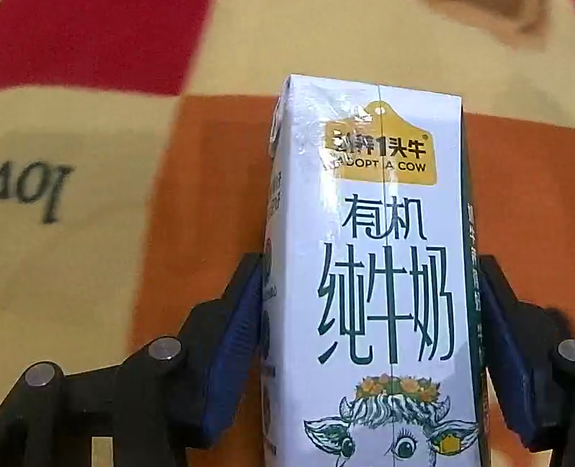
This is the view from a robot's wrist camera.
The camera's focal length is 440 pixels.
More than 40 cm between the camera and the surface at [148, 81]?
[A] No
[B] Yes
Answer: [A] No
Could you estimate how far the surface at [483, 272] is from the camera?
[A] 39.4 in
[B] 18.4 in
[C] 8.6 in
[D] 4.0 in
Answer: [D] 4.0 in
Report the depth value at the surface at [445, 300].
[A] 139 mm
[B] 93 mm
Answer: [B] 93 mm
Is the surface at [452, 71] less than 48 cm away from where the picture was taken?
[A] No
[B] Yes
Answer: [B] Yes
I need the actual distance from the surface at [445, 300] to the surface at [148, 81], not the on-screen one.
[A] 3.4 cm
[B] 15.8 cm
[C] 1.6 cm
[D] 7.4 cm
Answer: [B] 15.8 cm
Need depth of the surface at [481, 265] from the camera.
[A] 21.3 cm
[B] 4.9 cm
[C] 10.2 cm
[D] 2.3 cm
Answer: [C] 10.2 cm
